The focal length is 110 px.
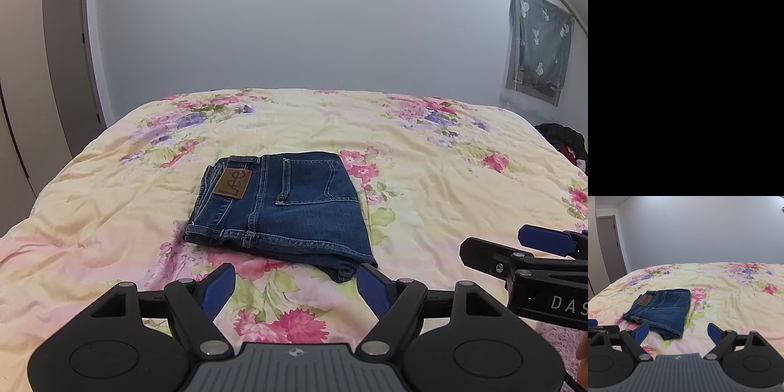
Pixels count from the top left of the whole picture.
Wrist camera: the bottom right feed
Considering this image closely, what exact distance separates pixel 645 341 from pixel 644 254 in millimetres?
2655

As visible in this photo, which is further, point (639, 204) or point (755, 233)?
point (639, 204)

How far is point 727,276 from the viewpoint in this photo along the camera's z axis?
0.69m

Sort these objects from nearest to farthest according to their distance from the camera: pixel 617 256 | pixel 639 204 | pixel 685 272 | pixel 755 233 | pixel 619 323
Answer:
pixel 619 323, pixel 685 272, pixel 755 233, pixel 639 204, pixel 617 256

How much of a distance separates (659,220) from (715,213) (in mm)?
1183

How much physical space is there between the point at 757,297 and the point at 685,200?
7.295ft

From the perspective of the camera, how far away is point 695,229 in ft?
6.23

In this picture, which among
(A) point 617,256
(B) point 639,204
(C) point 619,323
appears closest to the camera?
(C) point 619,323

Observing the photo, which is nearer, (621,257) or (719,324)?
(719,324)

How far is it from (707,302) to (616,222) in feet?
10.86

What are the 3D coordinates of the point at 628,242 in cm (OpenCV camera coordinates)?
(-152.6, -141.6, 253.4)

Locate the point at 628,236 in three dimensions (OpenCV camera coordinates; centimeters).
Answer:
(-149.2, -155.5, 244.3)

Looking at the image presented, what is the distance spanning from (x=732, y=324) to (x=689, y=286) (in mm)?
359

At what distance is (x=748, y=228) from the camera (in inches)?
60.68

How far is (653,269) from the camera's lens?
3.690 feet

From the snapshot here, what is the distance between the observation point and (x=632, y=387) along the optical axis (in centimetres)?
3.1

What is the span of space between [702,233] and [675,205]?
831mm

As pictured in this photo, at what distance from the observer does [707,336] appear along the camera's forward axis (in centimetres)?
32.7

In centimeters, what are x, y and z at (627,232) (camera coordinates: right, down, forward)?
(-151.6, -167.7, 239.1)

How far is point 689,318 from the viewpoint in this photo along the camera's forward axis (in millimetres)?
412

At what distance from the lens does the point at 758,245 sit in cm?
161.6

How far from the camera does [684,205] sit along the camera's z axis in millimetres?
1709

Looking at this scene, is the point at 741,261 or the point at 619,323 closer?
the point at 619,323
